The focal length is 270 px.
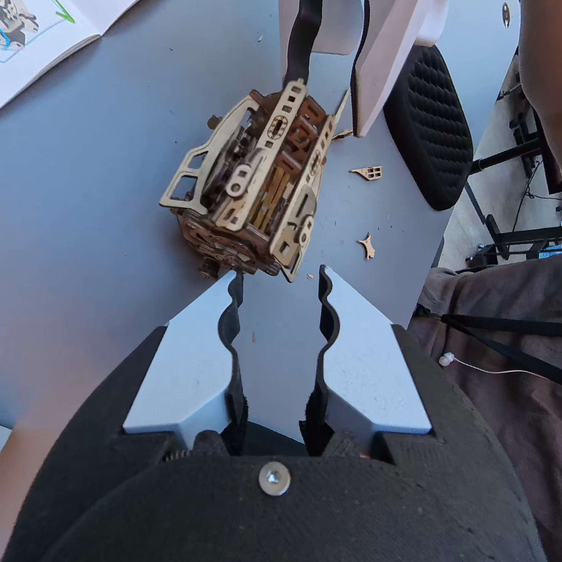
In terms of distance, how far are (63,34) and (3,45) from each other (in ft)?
0.084

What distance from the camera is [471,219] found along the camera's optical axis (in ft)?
6.891

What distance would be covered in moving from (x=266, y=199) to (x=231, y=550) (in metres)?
0.117

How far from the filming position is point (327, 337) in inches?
4.18

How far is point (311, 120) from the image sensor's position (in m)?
0.138

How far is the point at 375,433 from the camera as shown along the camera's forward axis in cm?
6.0

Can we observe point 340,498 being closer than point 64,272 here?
Yes

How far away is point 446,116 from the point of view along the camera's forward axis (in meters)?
0.330

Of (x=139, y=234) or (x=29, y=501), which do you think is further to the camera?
(x=139, y=234)

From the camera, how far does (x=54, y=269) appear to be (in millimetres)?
138

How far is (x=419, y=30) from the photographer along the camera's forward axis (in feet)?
0.380

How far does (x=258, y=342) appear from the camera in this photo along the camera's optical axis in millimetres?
207

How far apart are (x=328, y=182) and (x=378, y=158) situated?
0.082m

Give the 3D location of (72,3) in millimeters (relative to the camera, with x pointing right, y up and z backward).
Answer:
(-104, 138, -141)

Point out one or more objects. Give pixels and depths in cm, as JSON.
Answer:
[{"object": "grey table", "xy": [69, 183], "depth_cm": 14.2}, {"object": "instruction booklet", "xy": [18, 29], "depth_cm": 12.8}, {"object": "wooden model", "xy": [247, 196], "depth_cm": 11.5}, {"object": "star-shaped scrap", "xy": [367, 246], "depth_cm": 27.4}]

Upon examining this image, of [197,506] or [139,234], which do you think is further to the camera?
[139,234]

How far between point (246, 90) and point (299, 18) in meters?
0.070

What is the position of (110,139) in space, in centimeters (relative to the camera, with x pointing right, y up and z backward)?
(-9.5, 7.8, -15.3)
